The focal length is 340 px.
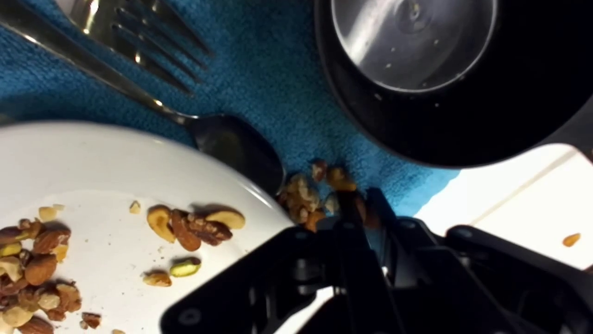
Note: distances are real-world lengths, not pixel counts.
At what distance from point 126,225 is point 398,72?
0.485 ft

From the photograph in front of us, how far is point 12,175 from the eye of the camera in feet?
0.473

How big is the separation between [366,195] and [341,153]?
2.4 centimetres

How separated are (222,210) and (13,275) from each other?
111 mm

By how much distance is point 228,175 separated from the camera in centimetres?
15.0

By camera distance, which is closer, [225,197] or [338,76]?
[338,76]

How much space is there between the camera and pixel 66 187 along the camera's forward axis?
0.502 ft

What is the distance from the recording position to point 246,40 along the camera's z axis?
5.39 inches

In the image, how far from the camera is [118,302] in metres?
0.197

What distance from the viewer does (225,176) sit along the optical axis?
5.91 inches

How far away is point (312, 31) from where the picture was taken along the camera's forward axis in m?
0.137

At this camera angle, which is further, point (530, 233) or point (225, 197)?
point (530, 233)

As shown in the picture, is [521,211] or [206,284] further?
[521,211]

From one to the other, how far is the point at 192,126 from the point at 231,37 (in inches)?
1.68

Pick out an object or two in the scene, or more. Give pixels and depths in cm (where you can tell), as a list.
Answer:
- fork [153,42]: 13.5 cm
- brown nut [359,209]
- blue cloth [287,106]: 15.2 cm
- white plate [107,158]: 14.5 cm
- spoon [238,148]: 15.8 cm
- black cup [440,125]: 14.5 cm

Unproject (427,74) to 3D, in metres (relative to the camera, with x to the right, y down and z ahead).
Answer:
(0.056, -0.041, 0.148)

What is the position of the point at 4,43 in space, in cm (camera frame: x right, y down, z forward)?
(-11.5, -4.8, 13.2)

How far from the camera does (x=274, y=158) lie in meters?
0.162
